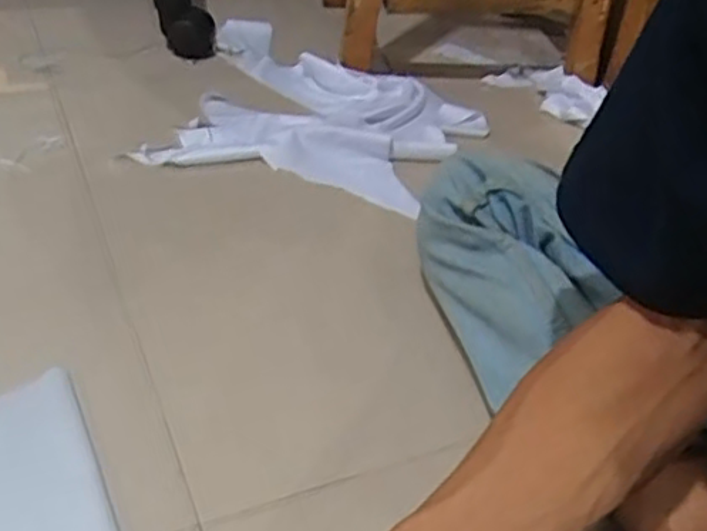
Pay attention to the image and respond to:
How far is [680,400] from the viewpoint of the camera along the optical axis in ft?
1.264

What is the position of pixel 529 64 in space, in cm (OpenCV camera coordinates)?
(23.7, -26.9, 106.5)

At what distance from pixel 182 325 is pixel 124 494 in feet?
0.522

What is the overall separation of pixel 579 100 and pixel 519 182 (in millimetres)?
402

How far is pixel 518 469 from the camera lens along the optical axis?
371mm

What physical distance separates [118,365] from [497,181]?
309 millimetres

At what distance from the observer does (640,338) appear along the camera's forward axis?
1.264ft

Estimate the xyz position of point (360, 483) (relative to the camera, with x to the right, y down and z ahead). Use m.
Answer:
(0.005, 0.141, 0.517)

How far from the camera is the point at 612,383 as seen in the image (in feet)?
1.241

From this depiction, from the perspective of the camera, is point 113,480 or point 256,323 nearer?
point 113,480

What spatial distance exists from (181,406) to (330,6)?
0.797m

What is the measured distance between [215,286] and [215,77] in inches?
15.92

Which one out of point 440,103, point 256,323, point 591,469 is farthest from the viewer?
point 440,103

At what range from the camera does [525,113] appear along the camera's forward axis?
0.955 meters

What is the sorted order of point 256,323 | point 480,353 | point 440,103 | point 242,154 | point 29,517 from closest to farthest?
point 29,517
point 480,353
point 256,323
point 242,154
point 440,103

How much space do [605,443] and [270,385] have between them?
272mm

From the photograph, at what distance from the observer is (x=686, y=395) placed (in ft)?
1.267

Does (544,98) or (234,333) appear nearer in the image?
(234,333)

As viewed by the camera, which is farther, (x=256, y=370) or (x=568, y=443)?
(x=256, y=370)

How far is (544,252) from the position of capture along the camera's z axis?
1.862 ft

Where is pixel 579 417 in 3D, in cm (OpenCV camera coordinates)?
(10.7, 7.2, 37.6)

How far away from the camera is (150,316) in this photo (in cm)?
62.9

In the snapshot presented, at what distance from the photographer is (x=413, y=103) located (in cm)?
91.5
